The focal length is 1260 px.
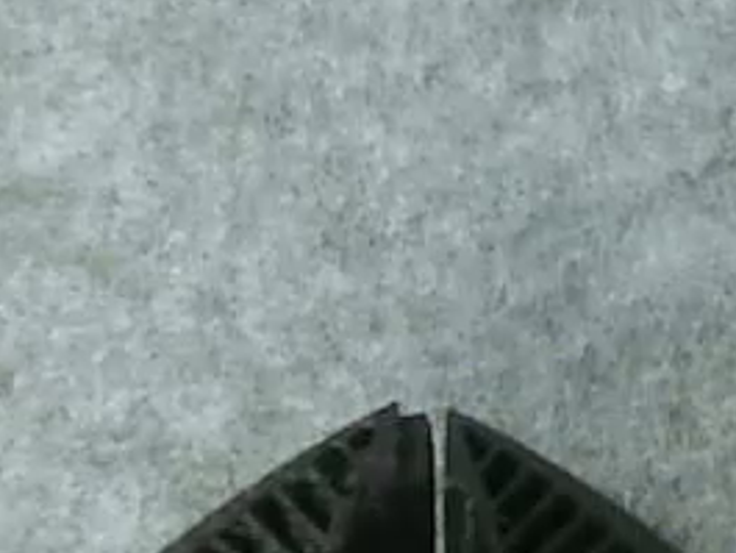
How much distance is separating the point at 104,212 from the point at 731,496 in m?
0.07

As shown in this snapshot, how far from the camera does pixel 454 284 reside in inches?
5.43

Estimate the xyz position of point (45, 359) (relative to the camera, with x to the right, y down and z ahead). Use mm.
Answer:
(-35, 9, 142)

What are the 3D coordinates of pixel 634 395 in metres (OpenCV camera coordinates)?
(0.029, 0.013, 0.135)

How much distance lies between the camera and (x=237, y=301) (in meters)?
0.14

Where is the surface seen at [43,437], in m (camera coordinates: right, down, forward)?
(-0.035, 0.017, 0.142)

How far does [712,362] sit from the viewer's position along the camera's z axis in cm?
13.4

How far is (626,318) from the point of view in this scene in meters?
0.14

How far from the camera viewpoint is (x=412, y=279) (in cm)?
13.9

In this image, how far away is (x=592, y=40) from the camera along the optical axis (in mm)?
139

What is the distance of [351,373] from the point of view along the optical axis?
13.8 cm

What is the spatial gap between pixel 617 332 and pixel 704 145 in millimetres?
23

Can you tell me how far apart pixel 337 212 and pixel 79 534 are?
0.04m

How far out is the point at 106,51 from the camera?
14.4 centimetres

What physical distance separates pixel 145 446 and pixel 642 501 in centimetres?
5.4

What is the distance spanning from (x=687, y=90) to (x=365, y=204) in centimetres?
3.8

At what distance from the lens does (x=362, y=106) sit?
141 mm
